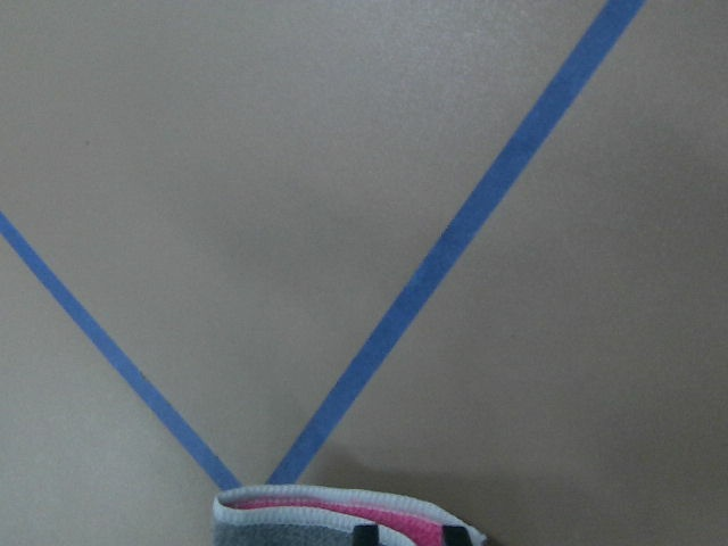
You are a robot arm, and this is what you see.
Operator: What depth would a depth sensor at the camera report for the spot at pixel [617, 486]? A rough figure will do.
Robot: 17 cm.
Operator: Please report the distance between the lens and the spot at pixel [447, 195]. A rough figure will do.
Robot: 19 cm.
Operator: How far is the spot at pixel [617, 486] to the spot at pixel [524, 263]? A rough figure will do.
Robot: 8 cm.
